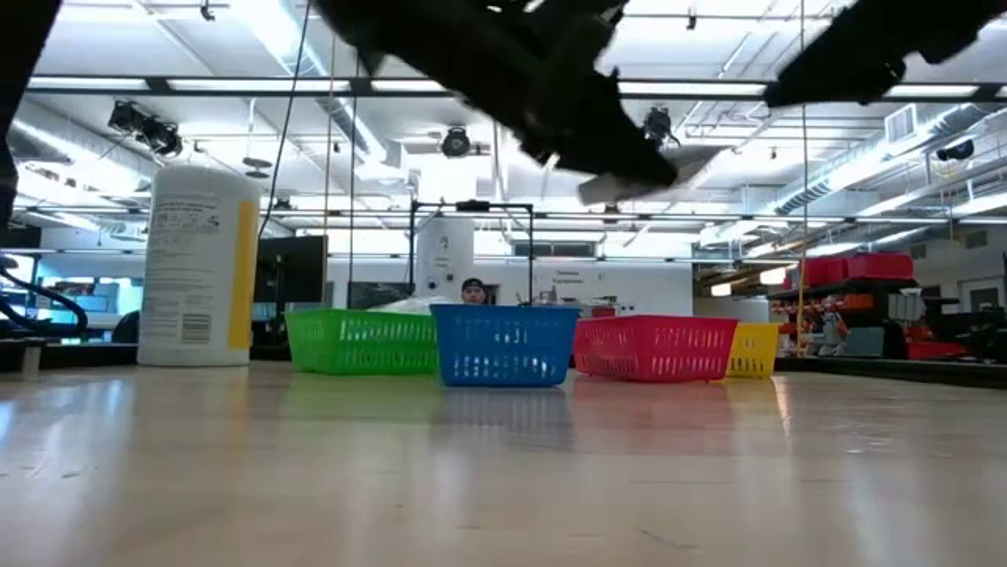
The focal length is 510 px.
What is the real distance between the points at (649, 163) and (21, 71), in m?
0.469
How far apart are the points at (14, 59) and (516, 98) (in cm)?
40.6
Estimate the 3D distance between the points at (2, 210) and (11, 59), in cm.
11.3
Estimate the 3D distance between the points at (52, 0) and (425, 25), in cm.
31.9
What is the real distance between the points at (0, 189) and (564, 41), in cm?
44.2
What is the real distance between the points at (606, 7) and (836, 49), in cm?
12.8
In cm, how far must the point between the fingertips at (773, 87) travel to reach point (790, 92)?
2.2
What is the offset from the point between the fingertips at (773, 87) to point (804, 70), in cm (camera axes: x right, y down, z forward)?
0.4, 0.0, -2.5
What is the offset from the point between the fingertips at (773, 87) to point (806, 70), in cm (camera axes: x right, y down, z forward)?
0.5, 0.0, -2.6
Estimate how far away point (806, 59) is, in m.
0.288
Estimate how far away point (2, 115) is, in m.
0.388
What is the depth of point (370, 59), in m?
0.327
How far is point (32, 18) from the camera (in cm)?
38.4
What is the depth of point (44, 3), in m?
0.388
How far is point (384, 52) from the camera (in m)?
0.339
